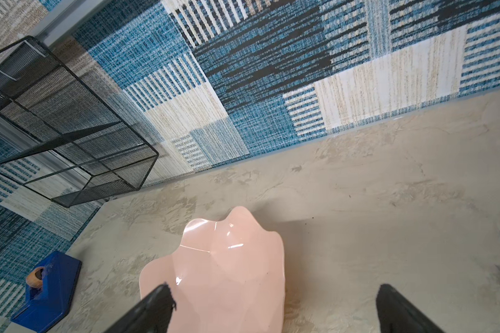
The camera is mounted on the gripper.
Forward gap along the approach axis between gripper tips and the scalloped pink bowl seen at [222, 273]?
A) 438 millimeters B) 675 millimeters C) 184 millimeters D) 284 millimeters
C)
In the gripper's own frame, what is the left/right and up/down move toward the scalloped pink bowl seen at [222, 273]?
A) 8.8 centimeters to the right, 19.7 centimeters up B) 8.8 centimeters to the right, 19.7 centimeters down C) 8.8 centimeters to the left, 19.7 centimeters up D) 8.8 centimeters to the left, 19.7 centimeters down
D)
